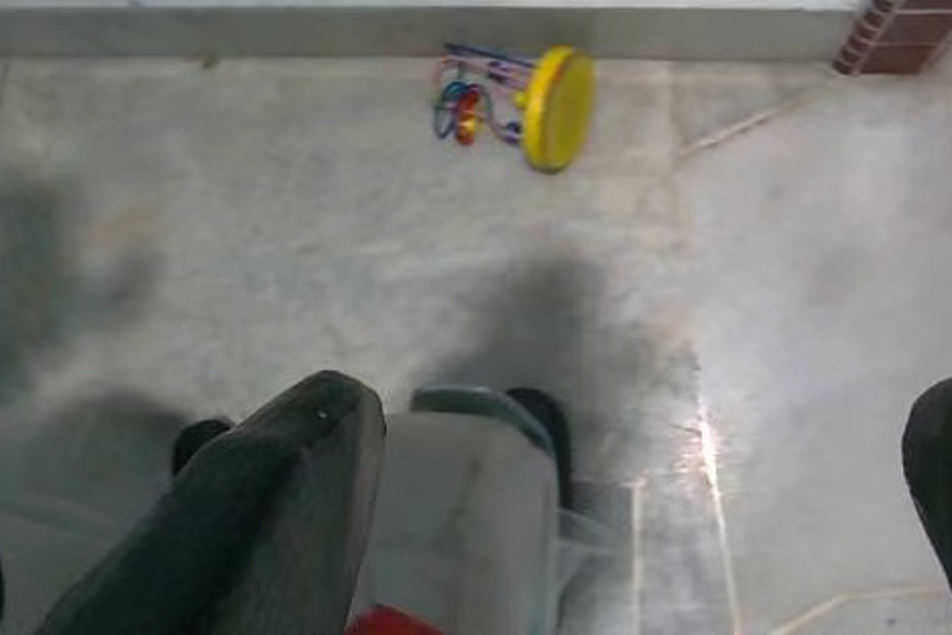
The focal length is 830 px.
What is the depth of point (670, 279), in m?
0.635
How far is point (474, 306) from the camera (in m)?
0.644
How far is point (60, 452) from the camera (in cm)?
66.5
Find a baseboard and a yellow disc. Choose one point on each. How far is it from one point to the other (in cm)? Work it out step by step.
Baseboard: at (700, 23), depth ≈ 58.1 cm
Yellow disc: at (560, 94), depth ≈ 58.1 cm
Offset in the image plane ≈ 11.1 cm
Depth offset = 58.1 − 58.1 = 0.0 cm
Distance = √(offset in the image plane² + depth offset²) = √(11.1² + 0.0²) = 11.1 cm
